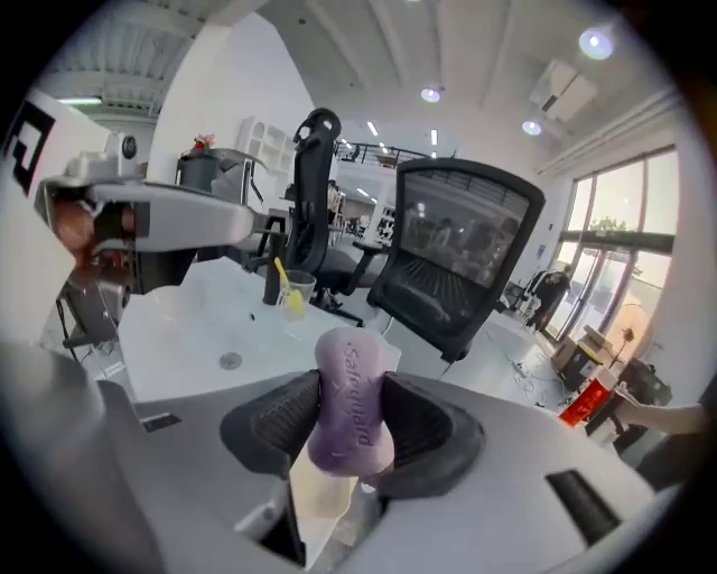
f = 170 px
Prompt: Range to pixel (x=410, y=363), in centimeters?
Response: About 103.6 cm

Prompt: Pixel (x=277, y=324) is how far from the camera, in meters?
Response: About 0.366 m

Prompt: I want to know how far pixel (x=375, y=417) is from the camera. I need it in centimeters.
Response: About 9.4 cm

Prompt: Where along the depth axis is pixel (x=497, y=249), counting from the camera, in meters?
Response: About 0.391 m

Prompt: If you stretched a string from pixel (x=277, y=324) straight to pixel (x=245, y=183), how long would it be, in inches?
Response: About 54.0 in

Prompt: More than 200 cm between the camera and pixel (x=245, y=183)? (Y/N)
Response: N

